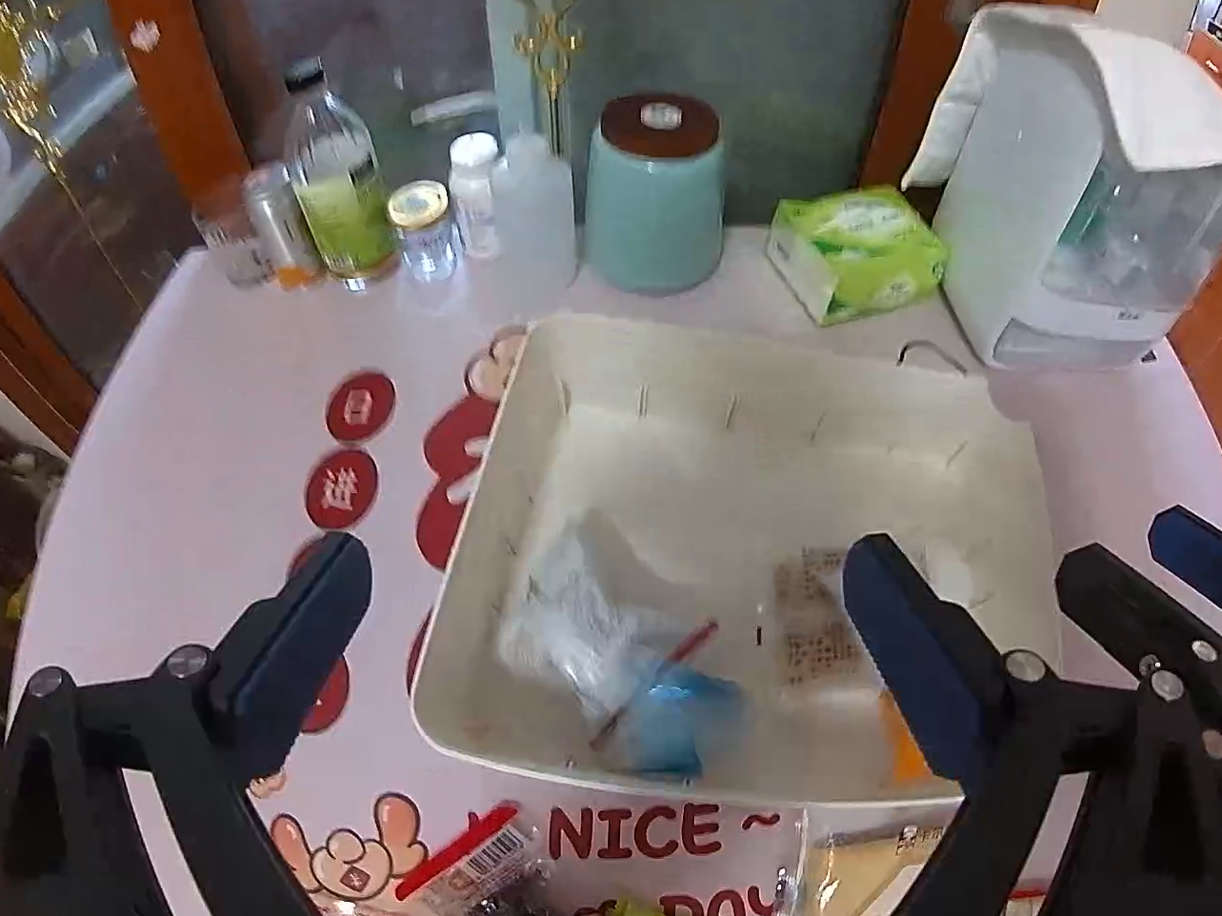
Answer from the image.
Calculate the distance from the teal canister @ (653, 227) to the white plastic box @ (728, 454). Tell me briefly.
=> Going straight from the teal canister @ (653, 227) to the white plastic box @ (728, 454) covers 17.1 centimeters.
To grasp the teal canister @ (653, 227), what opening width is needed? Tell me briefly.
=> Width-wise, the teal canister @ (653, 227) comes in at 10.2 centimeters.
